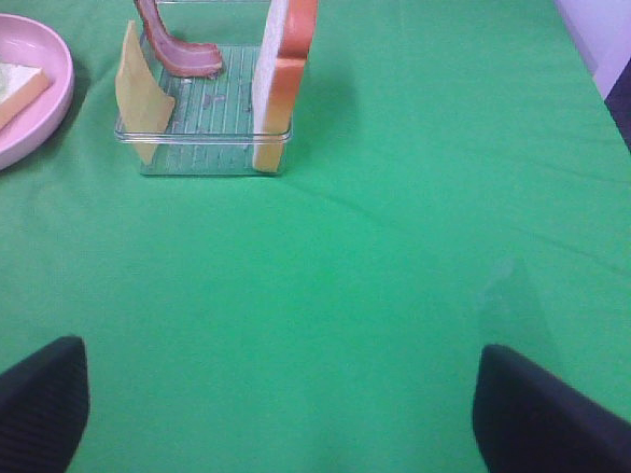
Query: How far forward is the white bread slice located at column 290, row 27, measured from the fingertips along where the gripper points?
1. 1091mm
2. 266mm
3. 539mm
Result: 2
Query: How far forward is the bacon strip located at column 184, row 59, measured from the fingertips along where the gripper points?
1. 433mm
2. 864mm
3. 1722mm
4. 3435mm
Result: 1
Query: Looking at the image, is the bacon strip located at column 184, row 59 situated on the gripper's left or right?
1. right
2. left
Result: 2
